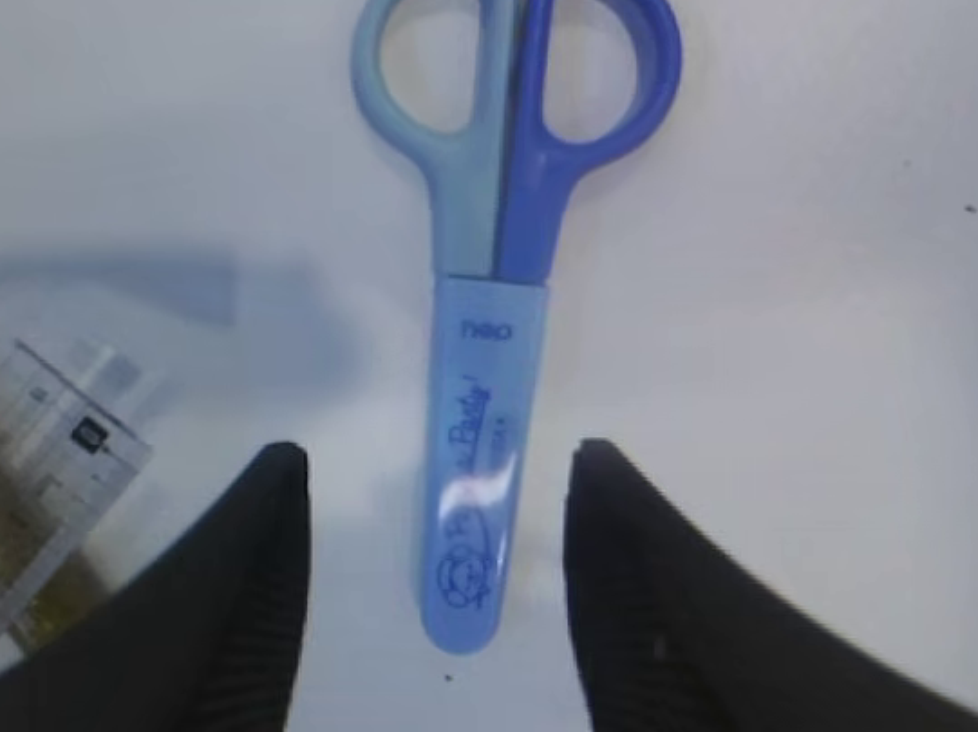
### For alignment with the blue scissors seen at 494,281, how should the TCP move across and up or down in its own frame?
Right 0.4in, up 0.8in

### How far does the blue scissors seen at 494,281 lie from the point of view of this shot?
a) 5.9in
b) 12.1in
c) 24.6in
a

